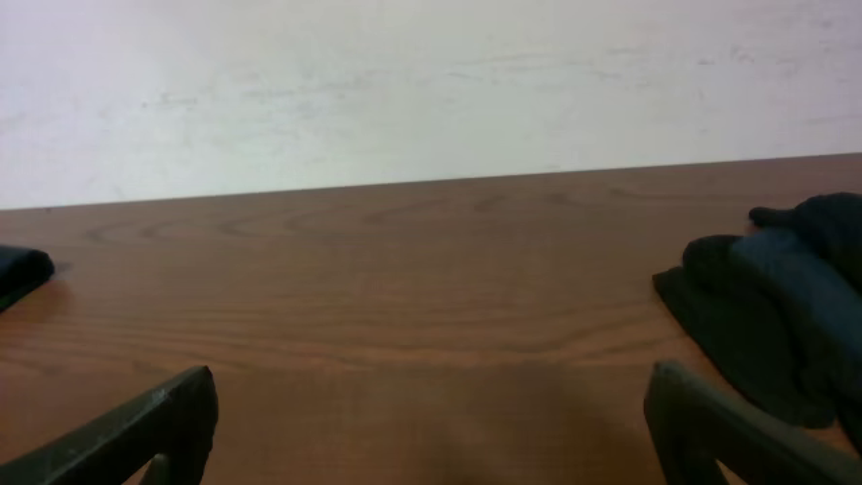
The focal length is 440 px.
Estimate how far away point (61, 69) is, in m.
0.573
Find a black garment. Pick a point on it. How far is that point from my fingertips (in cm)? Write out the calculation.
Where the fingertips would meet: pixel (426, 401), depth ≈ 9.5 cm
Black garment: pixel (719, 301), depth ≈ 32.7 cm
Forward = object depth - fingertip depth = 32.7 - 9.5 = 23.2 cm
Right of the fingertips ≈ 22.1 cm
Down from the fingertips ≈ 1.1 cm
Distance = √(forward² + right² + down²) = √(23.2² + 22.1² + 1.1²) = 32.1 cm
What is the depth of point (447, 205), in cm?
54.4
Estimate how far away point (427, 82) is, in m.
0.545
